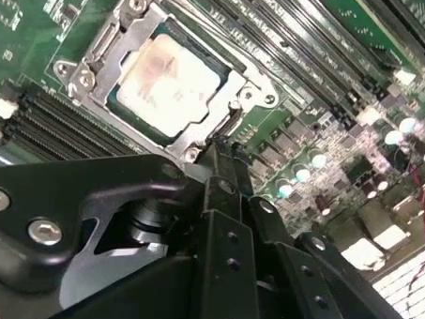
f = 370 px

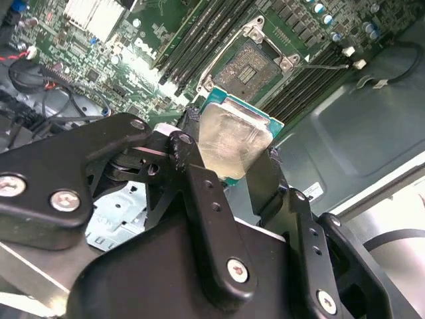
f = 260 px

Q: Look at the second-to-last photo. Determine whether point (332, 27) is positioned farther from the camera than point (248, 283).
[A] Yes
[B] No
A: A
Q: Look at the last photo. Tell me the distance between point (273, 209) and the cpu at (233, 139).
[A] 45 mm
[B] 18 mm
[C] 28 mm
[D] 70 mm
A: A
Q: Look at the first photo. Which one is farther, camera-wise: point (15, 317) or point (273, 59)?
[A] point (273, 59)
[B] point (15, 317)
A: A
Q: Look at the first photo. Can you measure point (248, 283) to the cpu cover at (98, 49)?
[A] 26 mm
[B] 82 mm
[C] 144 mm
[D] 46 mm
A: C
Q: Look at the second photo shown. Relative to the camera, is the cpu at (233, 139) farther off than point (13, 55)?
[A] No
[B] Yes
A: A
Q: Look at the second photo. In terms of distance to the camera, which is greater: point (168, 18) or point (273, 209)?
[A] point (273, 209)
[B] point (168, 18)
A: B
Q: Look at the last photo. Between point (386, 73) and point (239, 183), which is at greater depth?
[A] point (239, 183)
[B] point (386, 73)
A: A
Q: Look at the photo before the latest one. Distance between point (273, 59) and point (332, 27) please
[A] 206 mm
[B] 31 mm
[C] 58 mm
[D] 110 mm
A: B
